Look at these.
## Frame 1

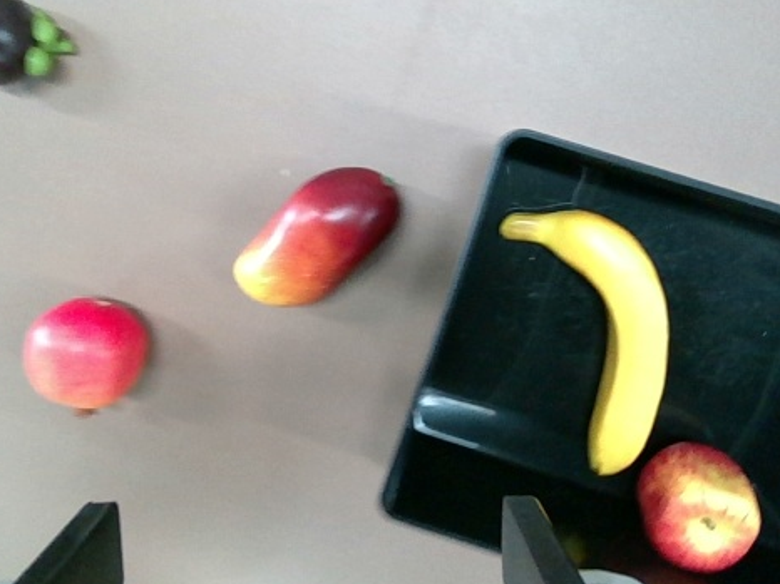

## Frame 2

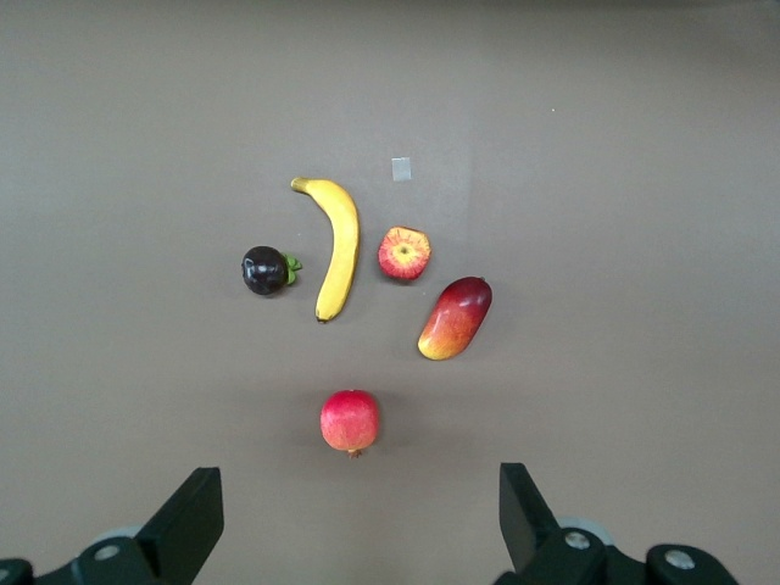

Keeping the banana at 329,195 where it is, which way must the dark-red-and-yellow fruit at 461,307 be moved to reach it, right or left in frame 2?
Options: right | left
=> left
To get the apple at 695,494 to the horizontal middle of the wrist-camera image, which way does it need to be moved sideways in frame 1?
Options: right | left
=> left
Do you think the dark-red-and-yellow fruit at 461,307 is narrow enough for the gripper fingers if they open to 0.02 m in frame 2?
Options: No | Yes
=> No
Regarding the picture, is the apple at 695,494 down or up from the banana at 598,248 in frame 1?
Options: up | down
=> down
